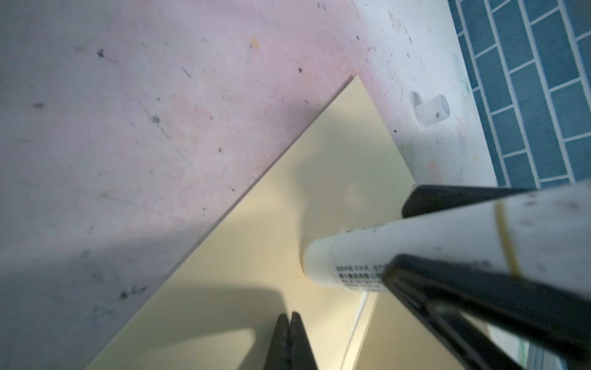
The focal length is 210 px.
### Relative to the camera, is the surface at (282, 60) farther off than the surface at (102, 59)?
yes

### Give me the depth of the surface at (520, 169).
44.1 centimetres

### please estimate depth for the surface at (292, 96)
12.8 centimetres

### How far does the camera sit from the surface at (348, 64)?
17.2 centimetres

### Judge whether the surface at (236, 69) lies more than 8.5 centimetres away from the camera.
yes

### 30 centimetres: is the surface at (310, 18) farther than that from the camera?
no

